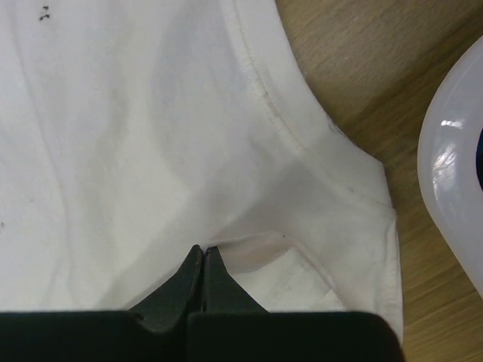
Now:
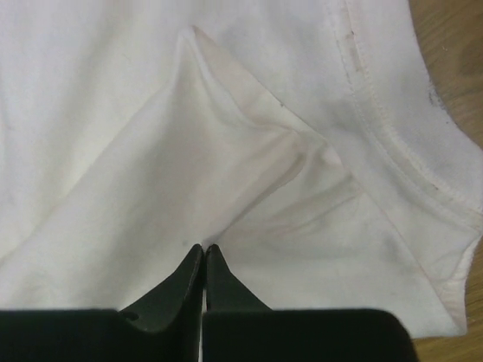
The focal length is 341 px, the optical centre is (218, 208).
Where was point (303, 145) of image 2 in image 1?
out of view
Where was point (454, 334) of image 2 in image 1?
out of view
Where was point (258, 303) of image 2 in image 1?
on the gripper
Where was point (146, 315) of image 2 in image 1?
on the gripper
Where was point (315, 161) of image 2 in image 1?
out of view
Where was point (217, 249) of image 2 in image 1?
on the gripper
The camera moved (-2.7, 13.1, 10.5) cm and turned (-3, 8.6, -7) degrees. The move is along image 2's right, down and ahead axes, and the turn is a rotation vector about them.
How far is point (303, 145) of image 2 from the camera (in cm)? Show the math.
In image 1: out of view, so can't triangulate
Depth ≈ 14.7 cm
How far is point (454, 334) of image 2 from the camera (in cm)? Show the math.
In image 1: out of view, so can't triangulate
Depth ≈ 16.6 cm
